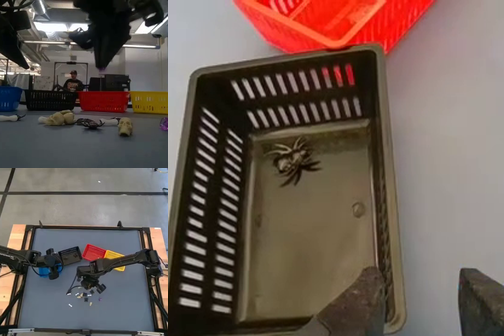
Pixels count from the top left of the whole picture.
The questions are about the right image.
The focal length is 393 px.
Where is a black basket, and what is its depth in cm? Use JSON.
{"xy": [201, 261], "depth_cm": 20.4}
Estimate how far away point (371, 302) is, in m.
0.082
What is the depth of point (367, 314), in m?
0.076
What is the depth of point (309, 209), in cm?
24.4
